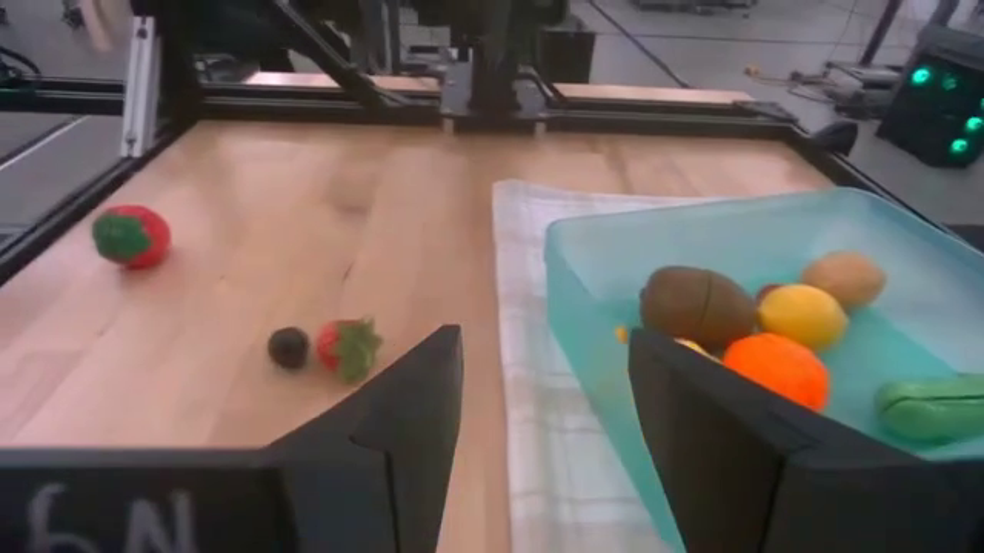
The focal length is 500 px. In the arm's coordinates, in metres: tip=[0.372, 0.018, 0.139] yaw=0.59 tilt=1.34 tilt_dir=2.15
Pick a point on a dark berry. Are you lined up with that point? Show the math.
Dark berry: pixel (288, 349)
Where the gripper would land if lowered straight down: below the picture
Gap right in the picture ≈ -0.121 m
Gap up in the picture ≈ 0.132 m
Picture right, in the arm's axes = (cos(yaw), sin(yaw)) = (cos(0.59), sin(0.59)) = (0.831, 0.556)
Picture up, in the arm's axes = (-sin(yaw), cos(yaw)) = (-0.556, 0.831)
Move = gap right × picture right + gap up × picture up = -0.121 × (0.831, 0.556) + 0.132 × (-0.556, 0.831) = (-0.174, 0.042) m
Goal = tip + move = (0.372, 0.018) + (-0.174, 0.042) = (0.198, 0.060) m
Distance to move = √((-0.174)² + 0.042²) = 0.179 m
Lined up (within 0.02 m)? 0.179 ≥ 0.02, so no
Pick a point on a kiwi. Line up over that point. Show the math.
Kiwi: pixel (695, 304)
Where the gripper would land if lowered straight down: below the picture
Gap right in the picture ≈ 0.113 m
Gap up in the picture ≈ 0.147 m
Picture right, in the arm's axes = (cos(yaw), sin(yaw)) = (cos(0.59), sin(0.59)) = (0.831, 0.556)
Picture up, in the arm's axes = (-sin(yaw), cos(yaw)) = (-0.556, 0.831)
Move = gap right × picture right + gap up × picture up = 0.113 × (0.831, 0.556) + 0.147 × (-0.556, 0.831) = (0.012, 0.185) m
Goal = tip + move = (0.372, 0.018) + (0.012, 0.185) = (0.384, 0.203) m
Distance to move = √(0.012² + 0.185²) = 0.185 m
Lined up already (within 0.02 m)? 0.185 ≥ 0.02, so no
